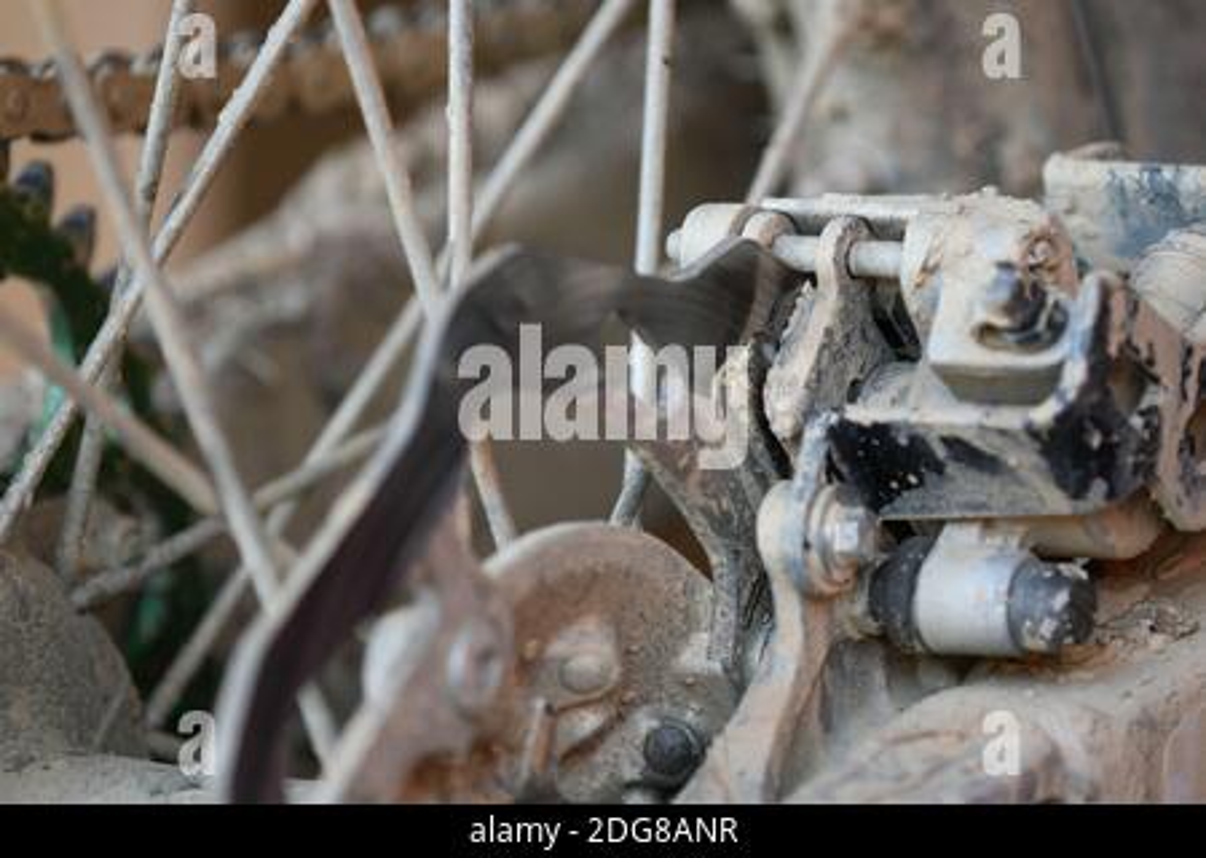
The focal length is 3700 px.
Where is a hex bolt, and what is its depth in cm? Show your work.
Location: (840, 540)
Edge pixels: (832, 593), (845, 486)
Size in the image = √((845 − 832)² + (593 − 486)²) = 108 px
Real size ≈ 1.4 cm
Depth = focal length × real size / size in the image = 3700 × 1.4 / 108 = 48.0 cm
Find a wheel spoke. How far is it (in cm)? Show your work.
Location: (802, 103)
Edge pixels: (754, 202), (840, 12)
Size in the image = √((840 − 754)² + (202 − 12)²) = 209 px
Real size ≈ 4.0 cm
Depth = focal length × real size / size in the image = 3700 × 4.0 / 209 = 70.8 cm
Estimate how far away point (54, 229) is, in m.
0.665
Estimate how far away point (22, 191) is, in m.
0.652
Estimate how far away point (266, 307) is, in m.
0.953
